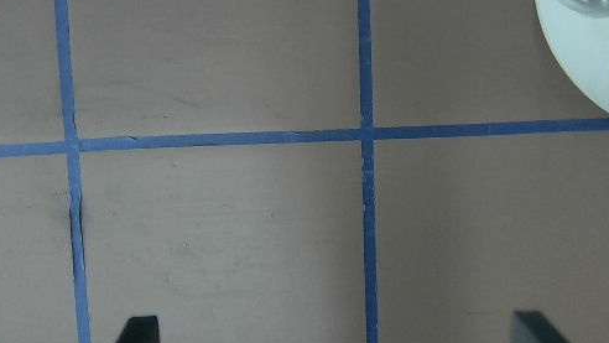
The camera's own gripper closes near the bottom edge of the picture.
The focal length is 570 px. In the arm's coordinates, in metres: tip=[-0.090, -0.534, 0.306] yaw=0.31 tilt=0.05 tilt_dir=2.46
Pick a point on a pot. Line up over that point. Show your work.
Pot: at (598, 8)
Spot straight below the gripper: (311, 167)
Error right in the image ~ 0.166 m
Error up in the image ~ 0.111 m
Image right, in the arm's axes = (cos(yaw), sin(yaw)) = (cos(0.31), sin(0.31)) = (0.952, 0.305)
Image up, in the arm's axes = (-sin(yaw), cos(yaw)) = (-0.305, 0.952)
Move = error right * image right + error up * image up = 0.166 * (0.952, 0.305) + 0.111 * (-0.305, 0.952) = (0.124, 0.156) m
Goal = tip + move = (-0.090, -0.534) + (0.124, 0.156) = (0.034, -0.378) m
Distance to move = sqrt(0.124**2 + 0.156**2) = 0.199 m
Lined up before moving (within 0.02 m)? 0.199 >= 0.02, so no
